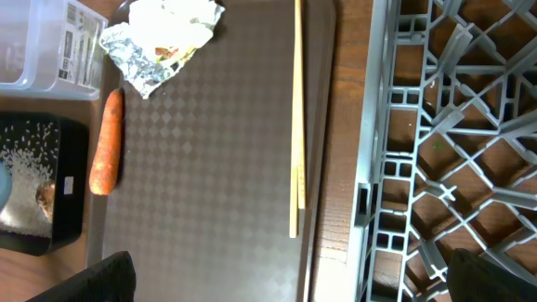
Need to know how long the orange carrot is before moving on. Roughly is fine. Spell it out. five inches
